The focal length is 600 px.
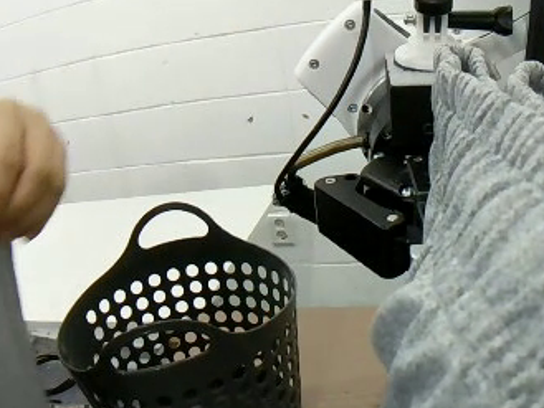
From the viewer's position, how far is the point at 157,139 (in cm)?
202.0

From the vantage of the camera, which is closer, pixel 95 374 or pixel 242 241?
pixel 95 374

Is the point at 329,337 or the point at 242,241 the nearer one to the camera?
the point at 242,241

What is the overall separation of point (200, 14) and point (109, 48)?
0.35 metres

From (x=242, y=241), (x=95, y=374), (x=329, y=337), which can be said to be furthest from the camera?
(x=329, y=337)

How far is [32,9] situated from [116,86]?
1.481 feet

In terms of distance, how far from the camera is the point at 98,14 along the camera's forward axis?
192.9 centimetres

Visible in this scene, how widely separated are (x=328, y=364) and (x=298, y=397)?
6.23 inches

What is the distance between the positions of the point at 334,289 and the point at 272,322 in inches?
66.99

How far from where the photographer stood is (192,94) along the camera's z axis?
6.374ft

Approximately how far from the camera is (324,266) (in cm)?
215.4

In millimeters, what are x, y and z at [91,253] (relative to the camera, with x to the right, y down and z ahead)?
(-383, 99, 1228)

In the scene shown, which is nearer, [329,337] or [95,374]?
[95,374]

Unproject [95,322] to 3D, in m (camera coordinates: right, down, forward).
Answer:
(-0.193, 0.124, 0.617)

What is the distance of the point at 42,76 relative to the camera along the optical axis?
2.05 meters

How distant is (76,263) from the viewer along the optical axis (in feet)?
3.93

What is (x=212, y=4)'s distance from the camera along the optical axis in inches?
72.28

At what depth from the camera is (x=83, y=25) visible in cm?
195.5

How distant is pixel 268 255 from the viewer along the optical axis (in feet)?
2.02

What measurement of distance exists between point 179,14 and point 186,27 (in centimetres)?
5.0

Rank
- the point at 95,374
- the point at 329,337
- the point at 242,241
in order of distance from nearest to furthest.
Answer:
the point at 95,374 < the point at 242,241 < the point at 329,337

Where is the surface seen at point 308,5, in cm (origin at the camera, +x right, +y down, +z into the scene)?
(10.0, -61.2, 177.5)

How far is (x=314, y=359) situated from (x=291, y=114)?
1.22 metres
